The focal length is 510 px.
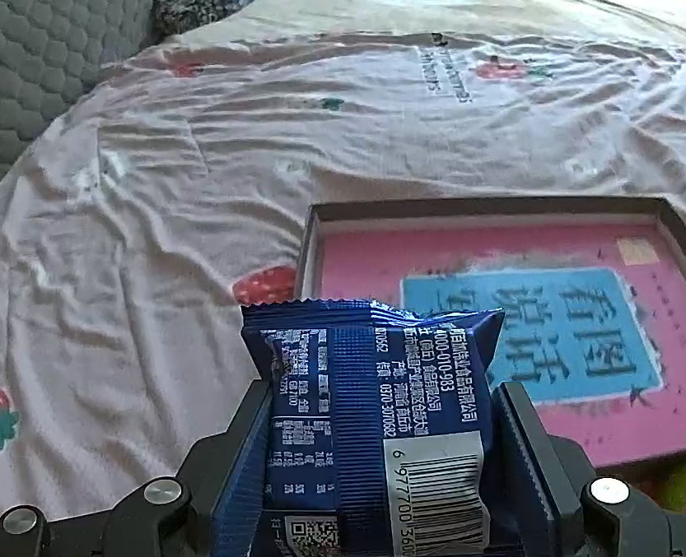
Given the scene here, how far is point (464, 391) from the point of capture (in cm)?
11.2

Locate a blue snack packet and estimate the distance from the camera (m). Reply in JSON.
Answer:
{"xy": [380, 443], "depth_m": 0.106}

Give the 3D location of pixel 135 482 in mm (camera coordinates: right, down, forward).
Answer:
(-126, 121, 269)

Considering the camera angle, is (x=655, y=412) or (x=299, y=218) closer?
(x=655, y=412)

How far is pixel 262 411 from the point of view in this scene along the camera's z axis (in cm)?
10.9

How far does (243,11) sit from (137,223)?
31.93 inches

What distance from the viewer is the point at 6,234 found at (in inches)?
17.15

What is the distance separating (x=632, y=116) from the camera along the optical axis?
521mm

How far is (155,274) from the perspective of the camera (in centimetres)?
39.7

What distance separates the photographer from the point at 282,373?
0.118 m

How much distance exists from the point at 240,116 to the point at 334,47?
23.2 centimetres

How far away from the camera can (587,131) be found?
0.488 meters

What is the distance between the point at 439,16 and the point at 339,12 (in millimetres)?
203

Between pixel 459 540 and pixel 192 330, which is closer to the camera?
pixel 459 540

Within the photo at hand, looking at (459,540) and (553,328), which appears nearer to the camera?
(459,540)

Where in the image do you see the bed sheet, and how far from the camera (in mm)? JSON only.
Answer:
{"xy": [87, 274], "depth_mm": 403}

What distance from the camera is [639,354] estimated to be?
0.300 metres

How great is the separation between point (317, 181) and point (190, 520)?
0.406 m

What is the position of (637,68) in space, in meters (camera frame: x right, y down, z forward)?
(0.447, -0.323, 0.638)
